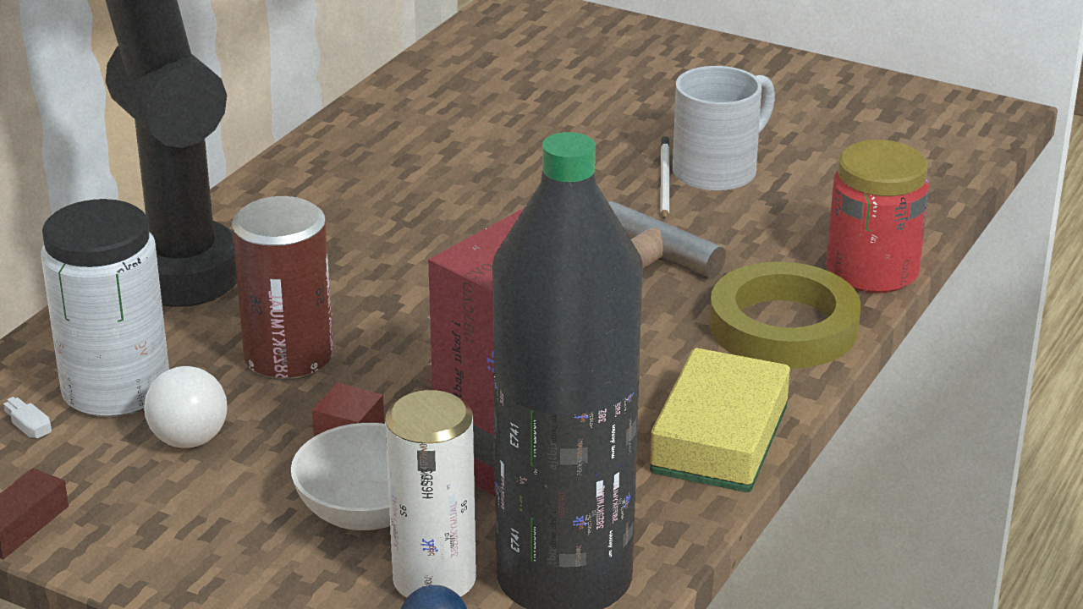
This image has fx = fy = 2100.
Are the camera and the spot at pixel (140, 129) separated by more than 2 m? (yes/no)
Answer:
No
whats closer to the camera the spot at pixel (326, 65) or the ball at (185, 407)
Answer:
The ball at (185, 407)
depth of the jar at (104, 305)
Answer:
Approximately 1.44 m
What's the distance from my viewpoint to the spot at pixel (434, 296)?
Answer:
Approximately 1.38 m
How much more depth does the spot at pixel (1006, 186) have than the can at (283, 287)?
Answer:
Approximately 0.32 m
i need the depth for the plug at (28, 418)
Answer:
Approximately 1.48 m
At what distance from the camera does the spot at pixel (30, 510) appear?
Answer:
Approximately 1.37 m
